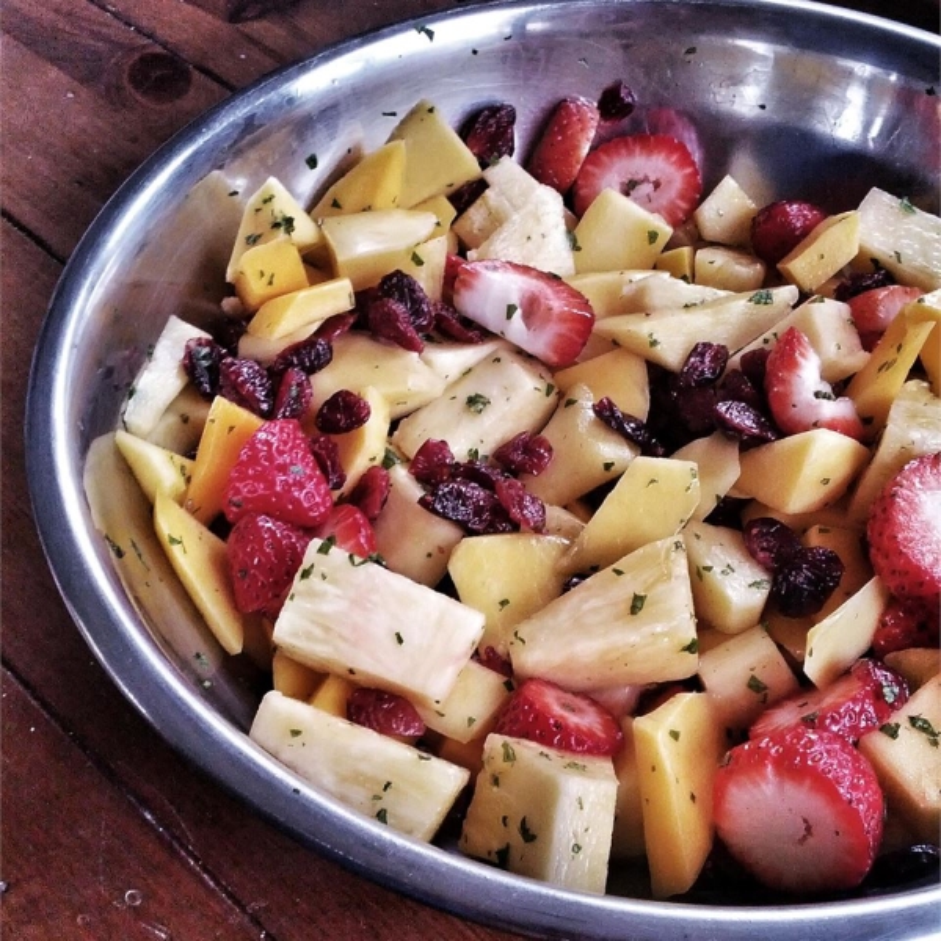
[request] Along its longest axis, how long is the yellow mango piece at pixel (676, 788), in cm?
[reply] 3.6 cm
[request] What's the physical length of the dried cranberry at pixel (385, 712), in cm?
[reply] 1.5 cm
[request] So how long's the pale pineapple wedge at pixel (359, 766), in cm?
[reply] 3.8 cm
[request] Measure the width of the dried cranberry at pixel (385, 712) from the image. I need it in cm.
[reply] 0.7 cm
